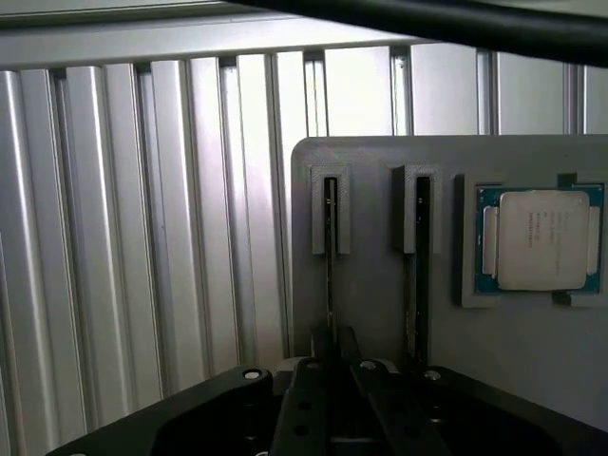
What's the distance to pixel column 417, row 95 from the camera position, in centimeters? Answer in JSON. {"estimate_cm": 17.2}
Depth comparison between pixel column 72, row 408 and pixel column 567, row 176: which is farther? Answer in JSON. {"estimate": "pixel column 72, row 408"}
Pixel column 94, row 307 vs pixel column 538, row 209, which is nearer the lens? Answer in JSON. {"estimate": "pixel column 538, row 209"}
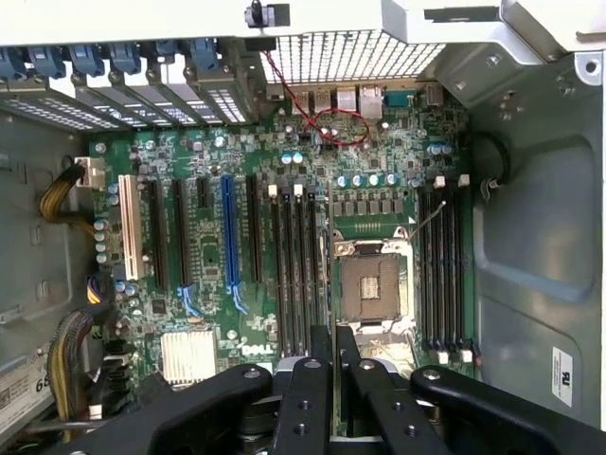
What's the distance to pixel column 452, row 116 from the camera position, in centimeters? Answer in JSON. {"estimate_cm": 31.5}
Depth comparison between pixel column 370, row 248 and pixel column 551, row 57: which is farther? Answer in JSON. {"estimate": "pixel column 370, row 248"}
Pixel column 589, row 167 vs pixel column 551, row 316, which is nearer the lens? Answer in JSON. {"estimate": "pixel column 589, row 167"}
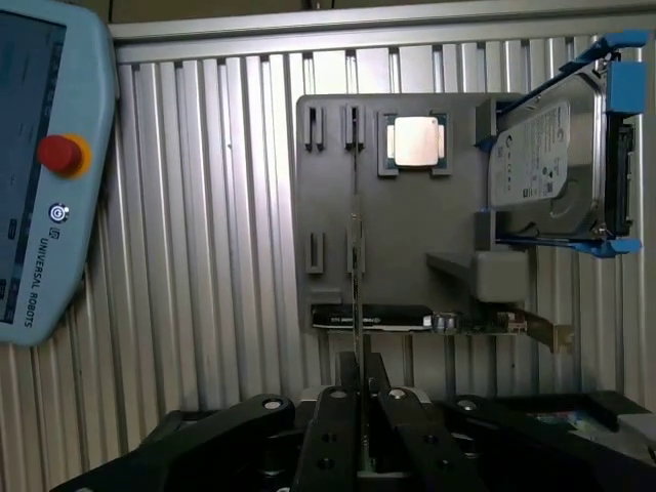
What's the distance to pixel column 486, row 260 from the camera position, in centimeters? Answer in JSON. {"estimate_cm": 23.0}
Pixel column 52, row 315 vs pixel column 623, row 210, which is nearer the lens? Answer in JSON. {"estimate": "pixel column 623, row 210"}
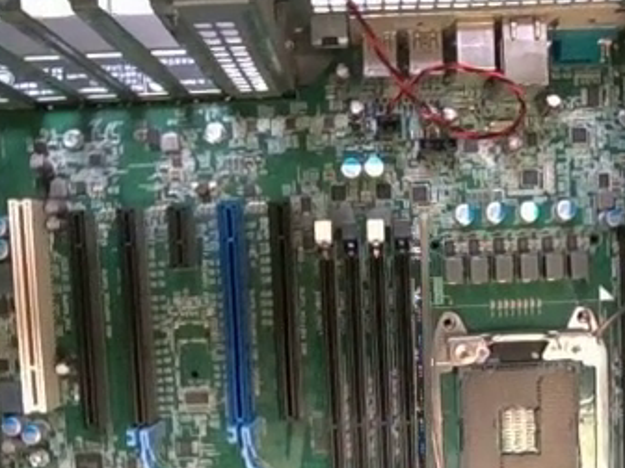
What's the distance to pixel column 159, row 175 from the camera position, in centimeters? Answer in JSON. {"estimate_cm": 31.3}
